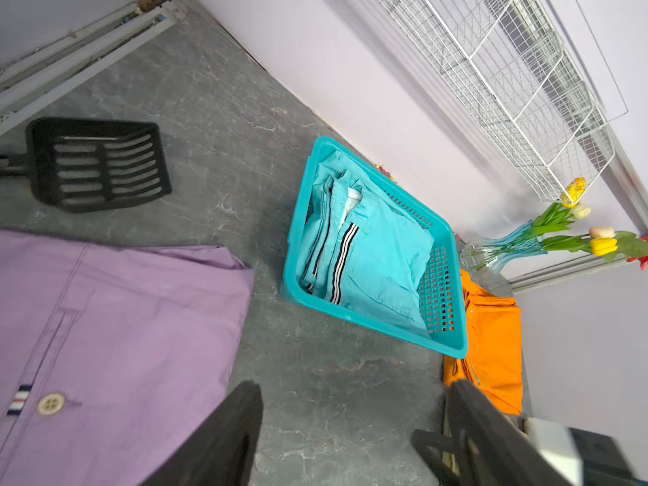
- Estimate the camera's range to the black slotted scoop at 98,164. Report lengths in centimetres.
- approx. 33.8 cm
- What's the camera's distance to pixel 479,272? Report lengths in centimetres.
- approx. 70.7 cm
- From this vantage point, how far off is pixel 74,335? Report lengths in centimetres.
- approx. 27.2 cm
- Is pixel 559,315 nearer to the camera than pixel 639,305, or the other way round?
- pixel 639,305
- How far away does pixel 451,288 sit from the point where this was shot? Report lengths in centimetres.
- approx. 50.3 cm
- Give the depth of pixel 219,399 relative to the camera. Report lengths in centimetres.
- approx. 30.1 cm
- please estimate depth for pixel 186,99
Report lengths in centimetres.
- approx. 44.3 cm
